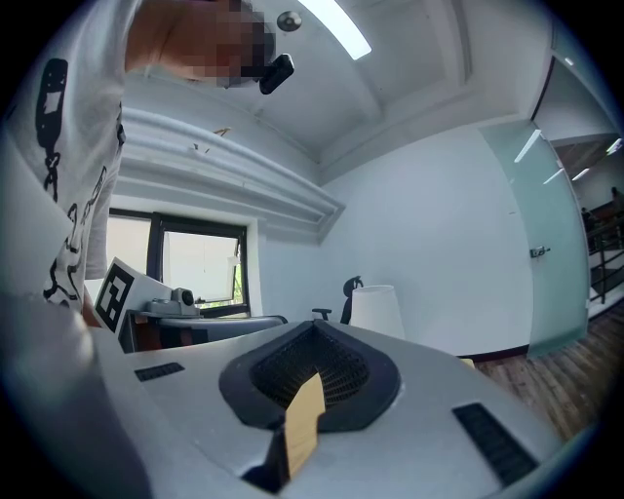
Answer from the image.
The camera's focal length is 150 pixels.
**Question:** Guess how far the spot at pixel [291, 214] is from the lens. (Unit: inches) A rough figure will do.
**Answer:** 72 inches

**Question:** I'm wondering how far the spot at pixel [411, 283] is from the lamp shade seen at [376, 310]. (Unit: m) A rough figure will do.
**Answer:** 1.32 meters

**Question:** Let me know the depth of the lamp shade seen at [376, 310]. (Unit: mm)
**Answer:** 312 millimeters

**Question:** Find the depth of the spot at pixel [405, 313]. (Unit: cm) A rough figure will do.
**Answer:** 131 centimeters

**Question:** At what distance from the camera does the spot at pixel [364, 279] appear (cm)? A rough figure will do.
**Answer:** 166 centimeters

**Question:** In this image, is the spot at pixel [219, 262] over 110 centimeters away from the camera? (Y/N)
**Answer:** Y

